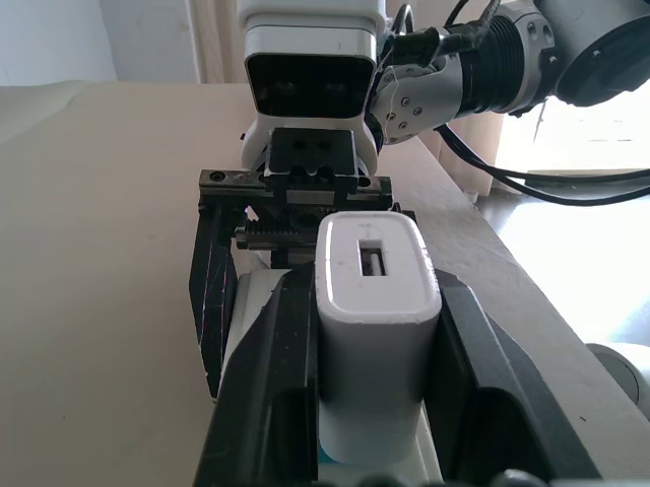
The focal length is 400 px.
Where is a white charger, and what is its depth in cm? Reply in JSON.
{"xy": [377, 295], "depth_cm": 7.1}
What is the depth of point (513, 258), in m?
0.239
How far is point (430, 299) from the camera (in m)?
0.071
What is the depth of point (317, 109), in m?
0.152
